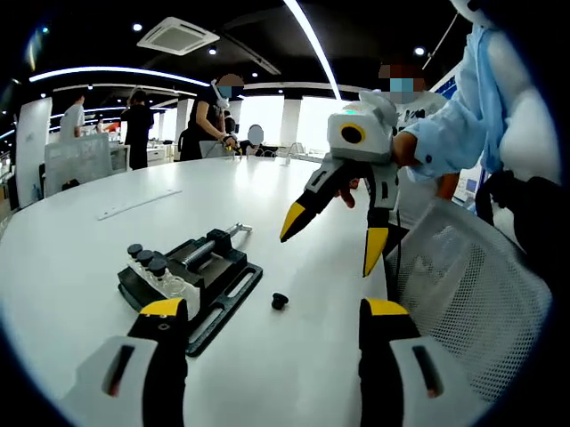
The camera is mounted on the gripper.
Prompt: What is the distance between the camera and the surface at x=346, y=274 (centimeters)? Tell me briefly.
Response: Close to 26 centimeters.

Prompt: If I'm looking through this camera, how far away is the dark vise at x=191, y=278 (centimeters)? Answer in a sentence.
Response: It's 15 centimeters away.

Prompt: between the surface at x=268, y=233 and the surface at x=177, y=132 which is further from camera
Answer in a sentence.
Response: I'd go with the surface at x=177, y=132.

Prompt: What distance separates the surface at x=194, y=110 from the camera (centimeters)? Answer in a sentence.
Response: Its depth is about 128 centimeters.

Prompt: Of the surface at x=262, y=71 and the surface at x=266, y=93, which has the smaller depth? Answer in a sentence.
Response: The surface at x=262, y=71 is closer to the camera.

Prompt: What's the as-the-crow-flies distance from the dark vise at x=191, y=278 to the surface at x=177, y=132 (centimeters)? Tell me briefly.
Response: About 664 centimeters, straight-line.

